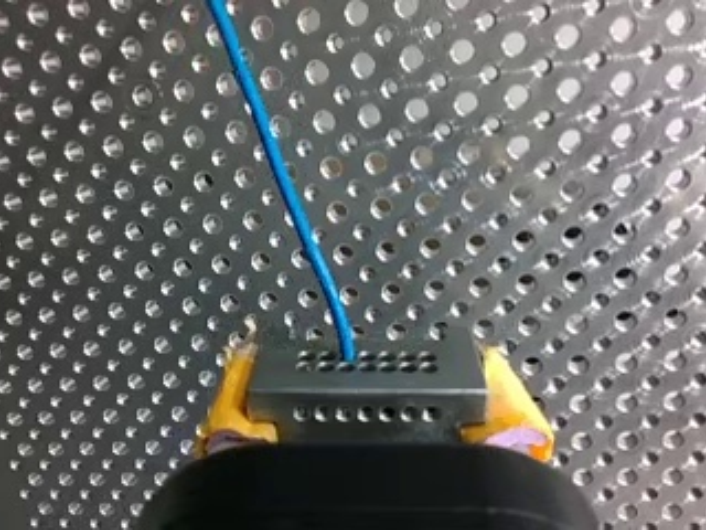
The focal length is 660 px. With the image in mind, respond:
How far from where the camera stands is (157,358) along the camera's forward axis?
0.340m

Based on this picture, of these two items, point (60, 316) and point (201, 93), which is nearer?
point (201, 93)

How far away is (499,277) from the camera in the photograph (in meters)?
0.293

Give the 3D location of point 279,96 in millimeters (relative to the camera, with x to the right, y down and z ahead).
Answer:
(-32, -72, 286)

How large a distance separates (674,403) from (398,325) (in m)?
0.128

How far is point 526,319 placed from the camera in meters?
0.301

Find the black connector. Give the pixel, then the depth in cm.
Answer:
(367, 387), 11.0 cm

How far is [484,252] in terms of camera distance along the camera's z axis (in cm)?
29.1

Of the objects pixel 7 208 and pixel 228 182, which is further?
pixel 7 208

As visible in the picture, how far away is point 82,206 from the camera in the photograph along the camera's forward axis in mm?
320

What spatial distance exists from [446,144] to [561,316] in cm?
9.2

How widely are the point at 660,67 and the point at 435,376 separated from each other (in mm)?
199

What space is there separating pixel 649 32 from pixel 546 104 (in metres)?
0.044

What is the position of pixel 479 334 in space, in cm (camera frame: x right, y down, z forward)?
(5.8, 3.2, 30.4)

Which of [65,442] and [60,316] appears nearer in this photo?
[60,316]

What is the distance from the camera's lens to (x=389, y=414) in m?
0.113

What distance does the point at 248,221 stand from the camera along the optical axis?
30.8cm

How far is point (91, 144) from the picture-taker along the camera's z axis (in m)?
0.309
